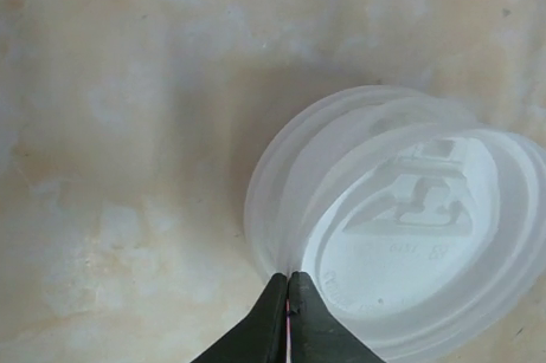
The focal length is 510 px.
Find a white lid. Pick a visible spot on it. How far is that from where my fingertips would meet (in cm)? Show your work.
Where the fingertips would meet: at (289, 285), depth: about 14.9 cm
White lid: at (404, 200), depth: about 15.7 cm
Forward = object depth - fingertip depth = 15.7 - 14.9 = 0.8 cm
Right of the fingertips: about 3.5 cm
Down from the fingertips: about -2.5 cm
Total distance = sqrt(forward^2 + right^2 + down^2) = sqrt(0.8^2 + 3.5^2 + (-2.5)^2) = 4.4 cm
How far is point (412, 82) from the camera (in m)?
0.201
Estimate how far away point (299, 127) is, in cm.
18.0
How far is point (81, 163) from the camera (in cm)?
16.1
